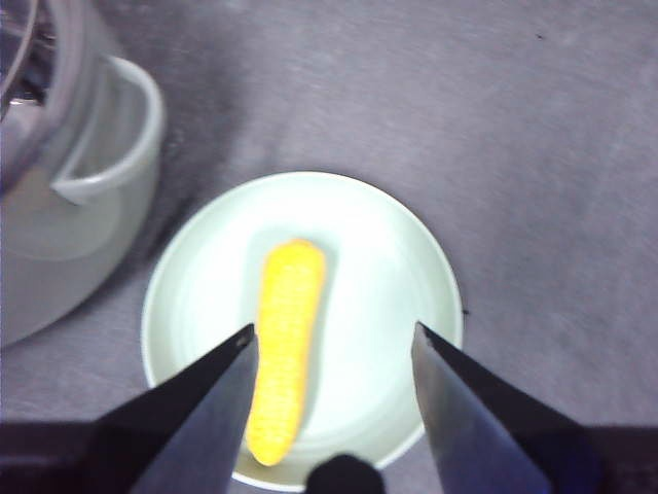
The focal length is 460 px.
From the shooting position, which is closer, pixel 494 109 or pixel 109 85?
pixel 109 85

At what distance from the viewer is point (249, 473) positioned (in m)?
0.277

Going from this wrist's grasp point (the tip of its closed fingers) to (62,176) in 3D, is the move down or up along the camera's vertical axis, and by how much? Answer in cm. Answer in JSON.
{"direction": "up", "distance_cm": 5.8}

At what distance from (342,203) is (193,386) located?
0.816 feet

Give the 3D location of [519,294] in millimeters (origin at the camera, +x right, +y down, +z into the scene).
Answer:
(131, 35, 335)

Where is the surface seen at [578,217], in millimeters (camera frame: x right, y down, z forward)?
(182, -21, 352)

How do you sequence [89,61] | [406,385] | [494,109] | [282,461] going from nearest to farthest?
[89,61] → [282,461] → [406,385] → [494,109]

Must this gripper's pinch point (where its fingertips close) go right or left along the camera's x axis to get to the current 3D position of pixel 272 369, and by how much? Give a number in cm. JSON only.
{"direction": "left", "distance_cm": 3.8}

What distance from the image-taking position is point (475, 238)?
0.345 meters

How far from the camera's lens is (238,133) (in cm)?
36.1

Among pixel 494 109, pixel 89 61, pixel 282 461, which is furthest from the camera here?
pixel 494 109

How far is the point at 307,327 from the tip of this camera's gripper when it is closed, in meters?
0.157

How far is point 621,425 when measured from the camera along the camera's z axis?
0.313 meters

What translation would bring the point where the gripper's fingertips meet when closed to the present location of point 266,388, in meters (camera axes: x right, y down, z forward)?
(-0.041, 0.058, 0.139)

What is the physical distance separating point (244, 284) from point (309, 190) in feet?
0.264

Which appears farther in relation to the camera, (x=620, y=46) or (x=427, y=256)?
(x=620, y=46)

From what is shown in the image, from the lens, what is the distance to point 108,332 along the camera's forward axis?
1.037 ft

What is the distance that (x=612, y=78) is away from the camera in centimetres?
38.8

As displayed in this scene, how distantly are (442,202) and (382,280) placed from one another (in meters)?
0.079

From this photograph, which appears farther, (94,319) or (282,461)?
(94,319)

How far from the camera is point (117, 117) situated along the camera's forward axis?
241 millimetres

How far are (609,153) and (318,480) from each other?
0.356 m

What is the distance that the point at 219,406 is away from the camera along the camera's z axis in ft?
0.316

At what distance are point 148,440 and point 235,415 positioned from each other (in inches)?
1.58

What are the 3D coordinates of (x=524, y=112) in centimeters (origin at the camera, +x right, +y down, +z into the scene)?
(15.1, -10.7, 37.6)

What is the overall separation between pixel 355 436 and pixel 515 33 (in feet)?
1.144

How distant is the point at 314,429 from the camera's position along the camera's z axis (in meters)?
0.301
